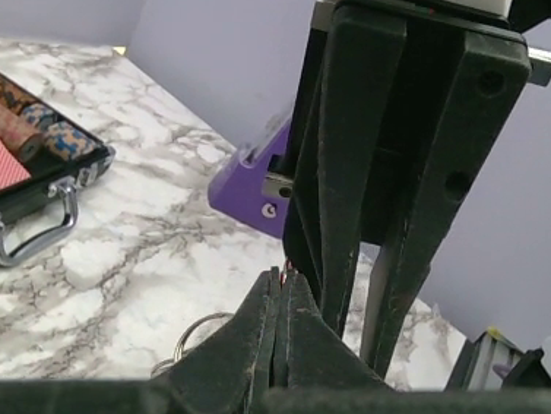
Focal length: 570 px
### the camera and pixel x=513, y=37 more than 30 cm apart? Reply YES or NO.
NO

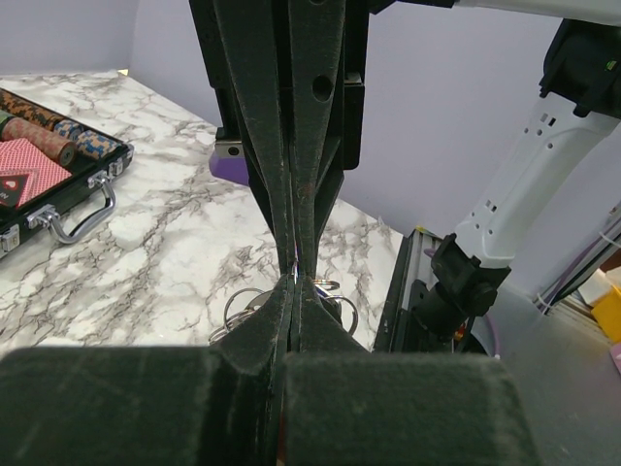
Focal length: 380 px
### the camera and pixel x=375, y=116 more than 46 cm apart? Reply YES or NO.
YES

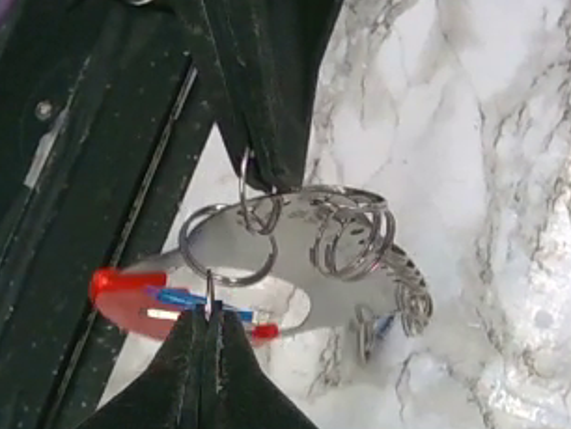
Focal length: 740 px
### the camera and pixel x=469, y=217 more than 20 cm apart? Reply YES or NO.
YES

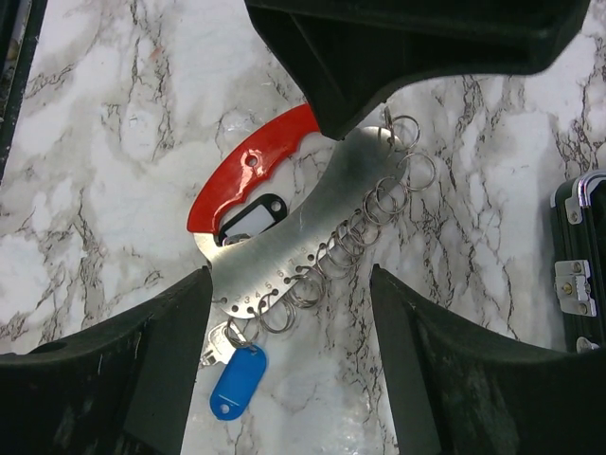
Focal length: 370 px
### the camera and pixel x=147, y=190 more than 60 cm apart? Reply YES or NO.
NO

